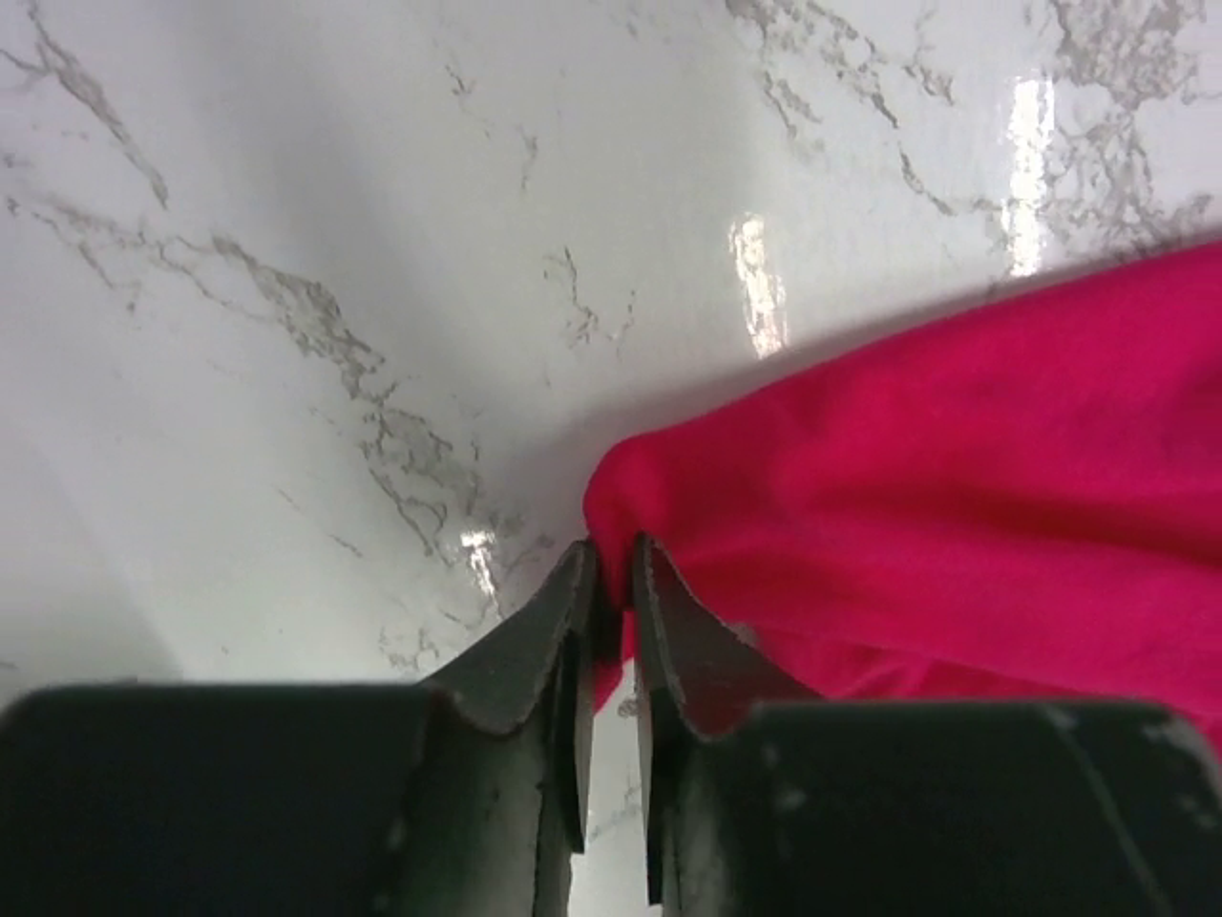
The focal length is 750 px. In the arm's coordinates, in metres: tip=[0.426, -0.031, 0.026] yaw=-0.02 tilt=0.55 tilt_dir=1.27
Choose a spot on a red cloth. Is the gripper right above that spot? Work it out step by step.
Red cloth: pixel (969, 507)
Going straight down, the gripper lands at: (611, 549)
Error right in the image: about 0.081 m
Error up in the image: about 0.002 m
Image right, in the arm's axes = (cos(yaw), sin(yaw)) = (cos(-0.02), sin(-0.02)) = (1.000, -0.020)
Image up, in the arm's axes = (-sin(yaw), cos(yaw)) = (0.020, 1.000)
Move = error right * image right + error up * image up = 0.081 * (1.000, -0.020) + 0.002 * (0.020, 1.000) = (0.081, 0.000) m
Goal = tip + move = (0.426, -0.031) + (0.081, 0.000) = (0.507, -0.031) m
Distance to move = sqrt(0.081^2 + 0.000^2) = 0.081 m
Lined up (within 0.02 m)? 0.081 >= 0.02, so no
